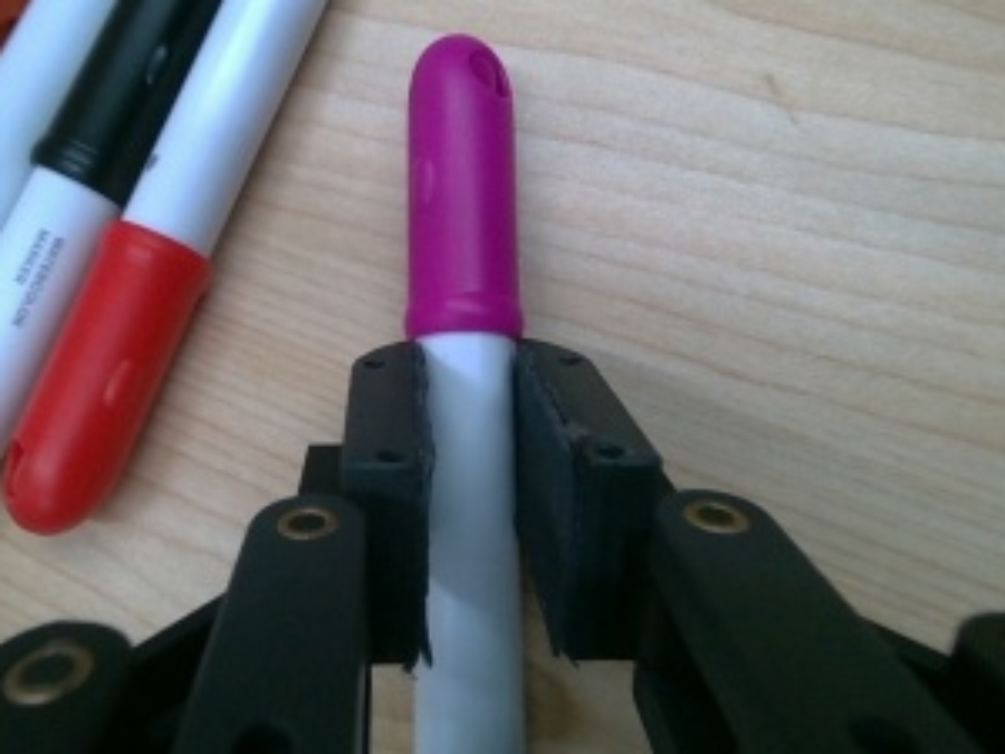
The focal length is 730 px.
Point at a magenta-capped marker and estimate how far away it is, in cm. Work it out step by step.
Location: (460, 98)
Edge pixels: (463, 38), (463, 330)
Span in the image = 330 − 38 = 292 px
Real span ≈ 3.8 cm
Distance from the camera = focal length × real span / span in the image = 730 × 3.8 / 292 = 9.5 cm
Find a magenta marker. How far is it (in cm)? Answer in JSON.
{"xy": [460, 313], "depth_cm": 8.7}
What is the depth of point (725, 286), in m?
0.112
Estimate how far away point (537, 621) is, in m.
0.088
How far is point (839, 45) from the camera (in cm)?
11.7
